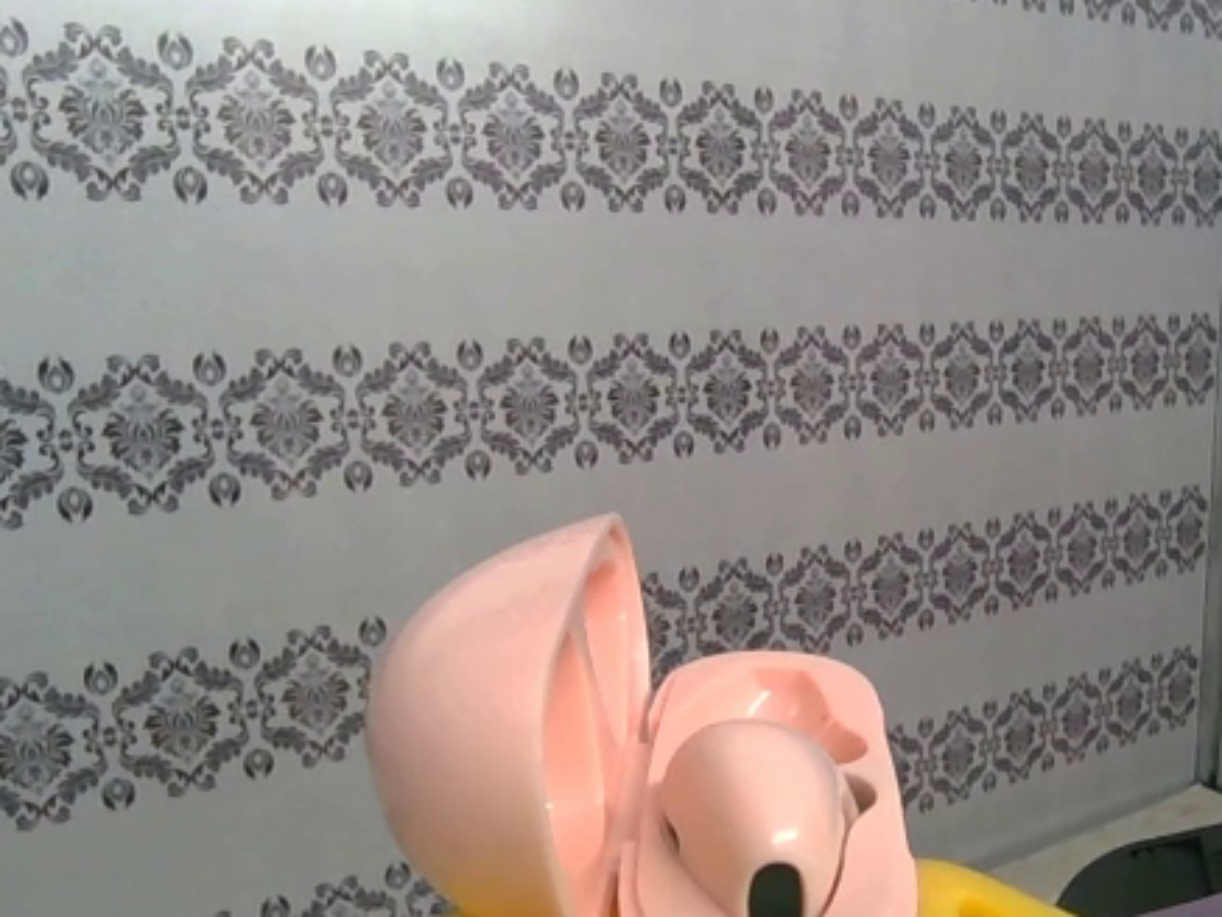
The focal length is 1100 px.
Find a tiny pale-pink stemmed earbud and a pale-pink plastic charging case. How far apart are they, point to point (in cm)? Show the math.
Tiny pale-pink stemmed earbud: pixel (762, 809), depth ≈ 7.1 cm
Pale-pink plastic charging case: pixel (518, 745), depth ≈ 6.6 cm
Offset across the image ≈ 1.6 cm
Depth offset = 7.1 - 6.6 = 0.5 cm
Distance = √(offset across the image² + depth offset²) = √(1.6² + 0.5²) = 1.7 cm
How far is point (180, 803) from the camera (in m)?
0.514
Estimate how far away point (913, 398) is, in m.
0.709
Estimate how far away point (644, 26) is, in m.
0.577
